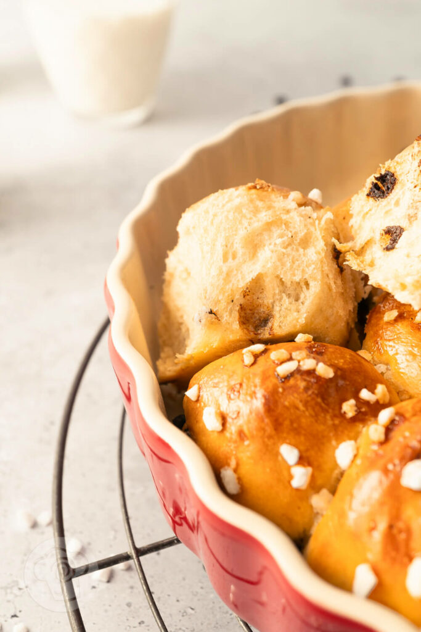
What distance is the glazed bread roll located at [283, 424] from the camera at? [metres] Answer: about 0.331 m
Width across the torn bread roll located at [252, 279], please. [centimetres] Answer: about 7.4 cm
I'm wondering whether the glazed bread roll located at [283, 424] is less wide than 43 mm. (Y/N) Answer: N
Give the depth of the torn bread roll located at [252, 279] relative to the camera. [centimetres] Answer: about 37.7 cm
